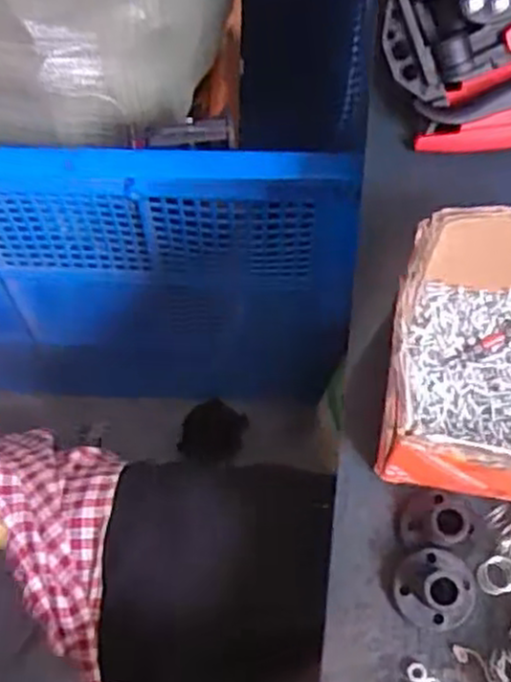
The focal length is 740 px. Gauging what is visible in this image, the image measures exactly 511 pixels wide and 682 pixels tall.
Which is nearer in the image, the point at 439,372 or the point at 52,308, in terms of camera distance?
the point at 439,372

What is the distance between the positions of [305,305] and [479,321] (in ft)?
1.253

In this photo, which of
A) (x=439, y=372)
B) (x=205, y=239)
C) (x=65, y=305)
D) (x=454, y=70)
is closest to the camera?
(x=439, y=372)

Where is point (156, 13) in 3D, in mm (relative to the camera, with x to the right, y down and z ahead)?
(-90, -293, 687)

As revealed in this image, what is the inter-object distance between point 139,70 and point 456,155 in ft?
1.058

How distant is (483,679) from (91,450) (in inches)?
12.16

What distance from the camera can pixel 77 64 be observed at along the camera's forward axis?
0.660 m

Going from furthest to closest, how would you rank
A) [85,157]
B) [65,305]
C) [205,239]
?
[65,305] → [205,239] → [85,157]

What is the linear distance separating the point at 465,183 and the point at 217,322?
0.398m

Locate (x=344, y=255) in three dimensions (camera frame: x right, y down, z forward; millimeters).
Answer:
(86, -83, 738)

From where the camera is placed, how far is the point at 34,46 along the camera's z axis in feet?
2.133

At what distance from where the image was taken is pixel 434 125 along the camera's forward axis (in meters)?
0.513

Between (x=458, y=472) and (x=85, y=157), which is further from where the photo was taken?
(x=85, y=157)

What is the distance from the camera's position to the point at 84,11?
2.178 ft

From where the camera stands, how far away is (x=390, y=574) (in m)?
0.394

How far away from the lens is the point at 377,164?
1.755ft

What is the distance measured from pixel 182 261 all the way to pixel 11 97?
22.0cm

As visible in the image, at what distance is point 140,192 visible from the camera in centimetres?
64.9

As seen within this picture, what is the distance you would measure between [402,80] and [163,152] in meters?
0.200

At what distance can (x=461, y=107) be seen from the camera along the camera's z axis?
1.666ft

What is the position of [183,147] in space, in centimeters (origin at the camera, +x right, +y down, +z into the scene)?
(-6.0, -15.7, 61.5)

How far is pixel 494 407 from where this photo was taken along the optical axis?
0.425 metres

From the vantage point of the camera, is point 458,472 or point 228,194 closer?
point 458,472
